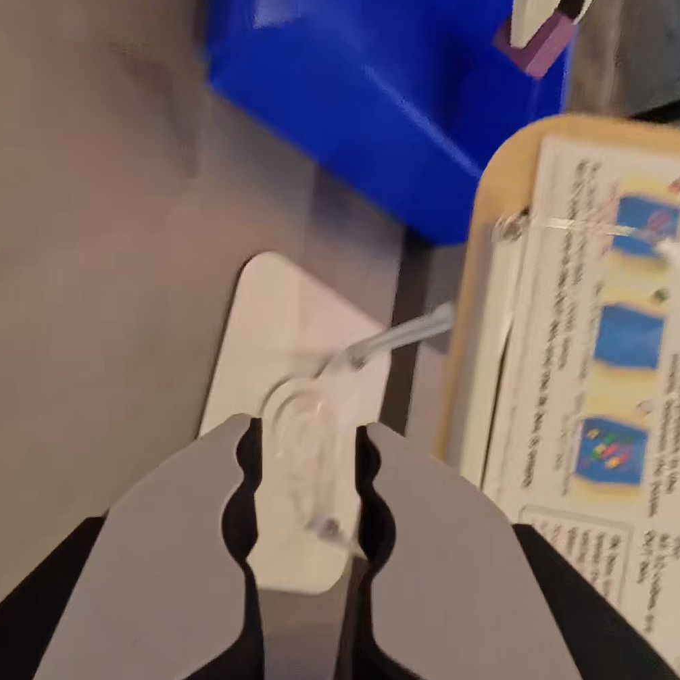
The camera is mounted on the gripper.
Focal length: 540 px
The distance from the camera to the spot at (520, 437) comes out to 0.27 m.
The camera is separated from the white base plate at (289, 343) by 0.40 m.
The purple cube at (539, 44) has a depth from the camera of 0.31 m.
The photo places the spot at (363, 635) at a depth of 0.07 m.
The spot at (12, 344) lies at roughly 0.27 m from the camera.
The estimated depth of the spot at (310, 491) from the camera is 0.39 m.
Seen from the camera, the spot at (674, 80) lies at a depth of 4.16 m.
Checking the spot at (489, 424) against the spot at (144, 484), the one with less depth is the spot at (144, 484).
